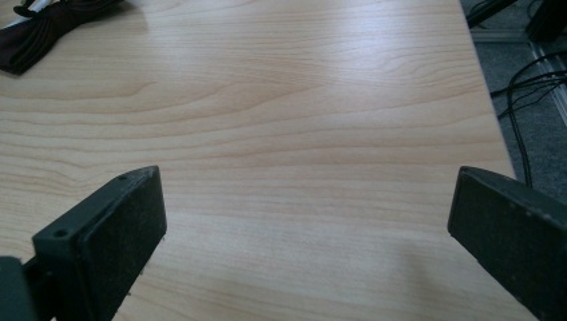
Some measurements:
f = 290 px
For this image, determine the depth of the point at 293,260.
4.6 inches.
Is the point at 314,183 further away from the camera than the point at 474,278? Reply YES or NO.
YES.
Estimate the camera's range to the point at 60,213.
5.5 inches.
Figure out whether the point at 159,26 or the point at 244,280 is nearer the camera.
The point at 244,280.
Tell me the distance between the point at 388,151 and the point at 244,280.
3.4 inches.
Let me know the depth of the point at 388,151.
5.5 inches.
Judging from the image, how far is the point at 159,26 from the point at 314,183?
7.2 inches.
